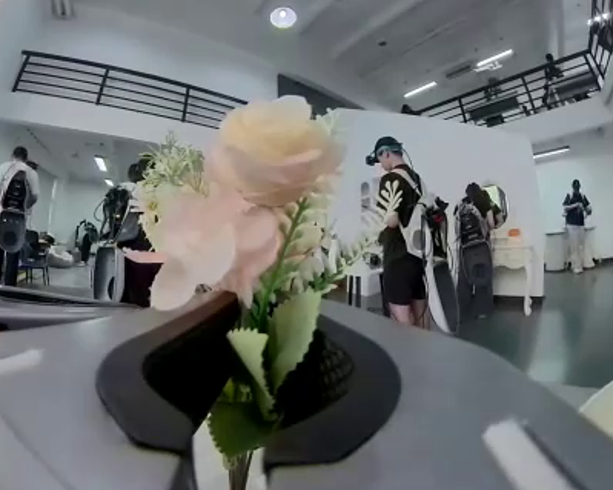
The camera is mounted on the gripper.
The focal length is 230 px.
Find the distance between the spot at 62,56 and the camera.
5.3 ft
Find the distance between the spot at 444,163 and the camera.
9.9 ft
Find the distance between the spot at 59,111 and the camera.
6.2 ft
Find the distance between the spot at 72,221 and the camera.
14.6 ft
Find the distance between the spot at 434,152 and the camera.
10.2 ft
Find the distance between the spot at 85,201 and the camera.
15.1 ft
What's the spatial distance between the spot at 62,56 and the spot at 444,163?
21.1 ft
What's the camera's distance to the spot at 245,48?
12.7 ft
